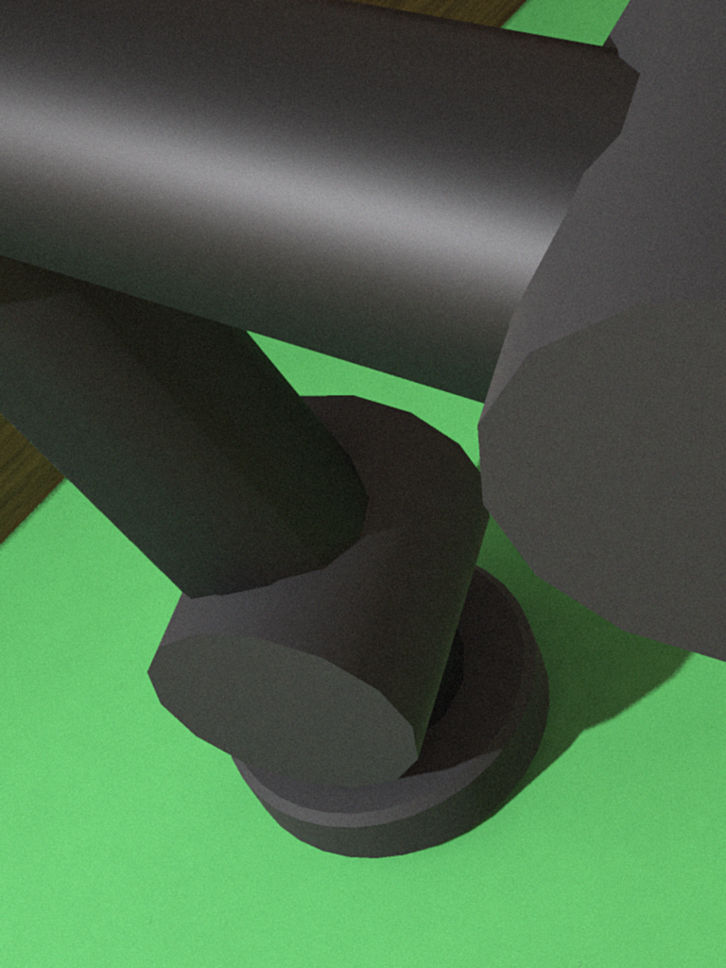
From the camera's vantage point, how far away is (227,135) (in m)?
0.32

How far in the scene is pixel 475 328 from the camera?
298mm

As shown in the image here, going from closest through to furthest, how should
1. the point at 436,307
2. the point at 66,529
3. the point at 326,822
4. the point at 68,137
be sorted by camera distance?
the point at 436,307, the point at 68,137, the point at 326,822, the point at 66,529

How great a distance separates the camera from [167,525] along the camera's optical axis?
1.634 ft

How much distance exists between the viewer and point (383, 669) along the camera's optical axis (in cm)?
51.3

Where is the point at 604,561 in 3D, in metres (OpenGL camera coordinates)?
(0.049, -0.016, -0.293)

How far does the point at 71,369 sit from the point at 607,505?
0.23 m

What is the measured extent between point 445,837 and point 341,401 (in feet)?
0.60

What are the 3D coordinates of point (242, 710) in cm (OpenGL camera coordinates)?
(-4.6, -8.7, -55.2)

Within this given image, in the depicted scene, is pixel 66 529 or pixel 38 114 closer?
pixel 38 114

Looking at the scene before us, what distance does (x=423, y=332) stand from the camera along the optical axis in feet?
1.01

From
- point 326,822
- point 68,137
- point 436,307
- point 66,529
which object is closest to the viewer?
point 436,307

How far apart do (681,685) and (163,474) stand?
0.26 meters

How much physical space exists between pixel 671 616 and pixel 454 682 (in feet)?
0.99

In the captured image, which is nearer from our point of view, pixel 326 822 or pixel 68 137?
pixel 68 137

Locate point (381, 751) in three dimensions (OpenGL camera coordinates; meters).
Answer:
(0.007, -0.101, -0.544)

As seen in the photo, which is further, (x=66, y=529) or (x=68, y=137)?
(x=66, y=529)

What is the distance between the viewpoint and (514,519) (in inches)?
11.44

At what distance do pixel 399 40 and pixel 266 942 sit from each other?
1.324 ft

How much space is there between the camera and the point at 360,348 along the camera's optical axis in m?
0.33

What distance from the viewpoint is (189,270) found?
0.34 meters

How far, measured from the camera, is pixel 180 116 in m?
0.32

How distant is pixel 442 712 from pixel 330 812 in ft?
0.20
